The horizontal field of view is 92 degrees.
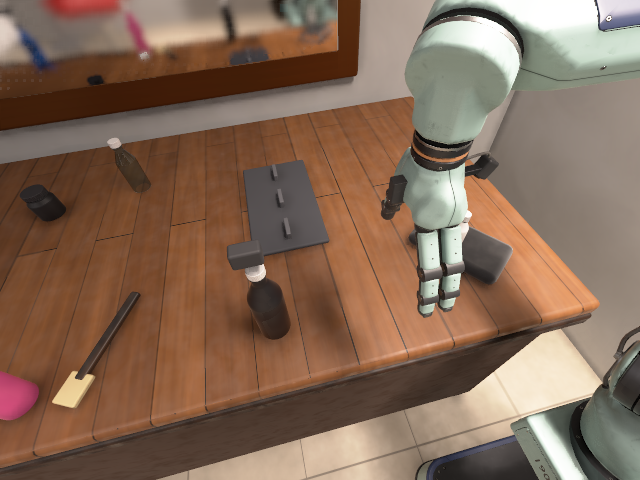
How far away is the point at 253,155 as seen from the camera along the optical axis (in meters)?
1.071

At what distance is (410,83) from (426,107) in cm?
2.6

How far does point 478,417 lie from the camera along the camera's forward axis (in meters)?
1.285

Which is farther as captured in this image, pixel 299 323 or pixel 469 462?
pixel 469 462

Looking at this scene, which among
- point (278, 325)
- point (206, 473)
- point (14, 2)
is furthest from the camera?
point (206, 473)

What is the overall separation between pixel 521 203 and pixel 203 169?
1521 millimetres

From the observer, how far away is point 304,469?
47.32 inches

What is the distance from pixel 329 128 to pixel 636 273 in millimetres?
1234

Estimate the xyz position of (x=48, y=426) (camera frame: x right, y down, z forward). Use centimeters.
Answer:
(-49.6, 34.1, 56.6)

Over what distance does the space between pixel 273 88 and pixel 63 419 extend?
113.1cm

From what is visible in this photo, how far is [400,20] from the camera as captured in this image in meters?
1.135

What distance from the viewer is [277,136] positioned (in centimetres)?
113.9

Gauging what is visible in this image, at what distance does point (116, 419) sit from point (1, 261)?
0.600 meters

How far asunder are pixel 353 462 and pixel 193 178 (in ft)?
3.984

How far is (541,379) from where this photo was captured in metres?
1.365

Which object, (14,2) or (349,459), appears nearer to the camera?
(14,2)

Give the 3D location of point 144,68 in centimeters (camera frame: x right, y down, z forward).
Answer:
(-58.3, -56.9, 102.8)

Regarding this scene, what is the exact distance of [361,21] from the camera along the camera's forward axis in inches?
43.65

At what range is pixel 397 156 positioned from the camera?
102.8 cm

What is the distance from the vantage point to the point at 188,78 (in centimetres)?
108.2

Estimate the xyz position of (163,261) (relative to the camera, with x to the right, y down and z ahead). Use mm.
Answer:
(-402, 55, 796)

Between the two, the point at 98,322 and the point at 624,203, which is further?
the point at 624,203

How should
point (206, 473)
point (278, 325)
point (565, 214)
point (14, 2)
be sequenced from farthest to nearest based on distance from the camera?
point (565, 214) → point (206, 473) → point (14, 2) → point (278, 325)
